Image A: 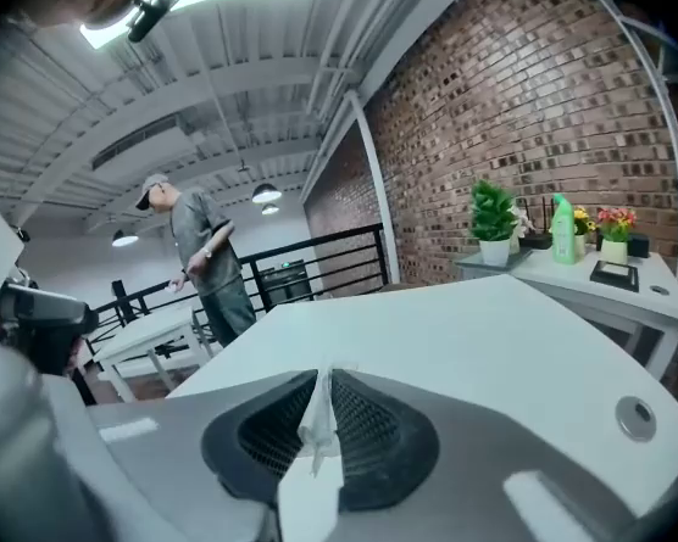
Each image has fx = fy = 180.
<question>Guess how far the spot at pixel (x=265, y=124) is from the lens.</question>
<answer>208.2 cm</answer>
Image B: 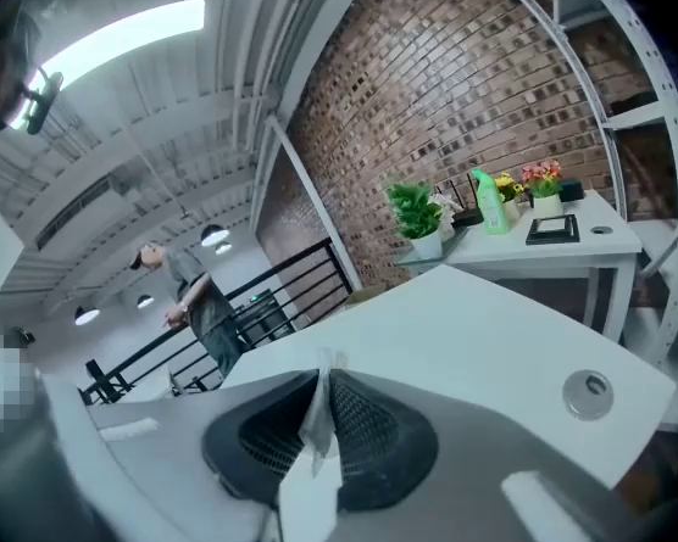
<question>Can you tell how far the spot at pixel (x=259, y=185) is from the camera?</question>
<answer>295.0 cm</answer>
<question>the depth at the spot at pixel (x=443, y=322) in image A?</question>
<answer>32.6 cm</answer>
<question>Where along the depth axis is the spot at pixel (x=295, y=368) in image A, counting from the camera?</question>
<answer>29.0 cm</answer>
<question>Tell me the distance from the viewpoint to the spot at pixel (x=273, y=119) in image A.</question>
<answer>205.0 cm</answer>
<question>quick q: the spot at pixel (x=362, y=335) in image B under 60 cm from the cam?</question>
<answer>yes</answer>
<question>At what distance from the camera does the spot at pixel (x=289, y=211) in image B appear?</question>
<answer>268.9 cm</answer>
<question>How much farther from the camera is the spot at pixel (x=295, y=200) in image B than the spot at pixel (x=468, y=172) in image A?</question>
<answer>140.6 cm</answer>
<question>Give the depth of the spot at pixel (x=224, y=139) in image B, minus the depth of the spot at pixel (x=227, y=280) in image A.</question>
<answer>86.3 cm</answer>
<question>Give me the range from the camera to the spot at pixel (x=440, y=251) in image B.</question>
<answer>57.6 cm</answer>
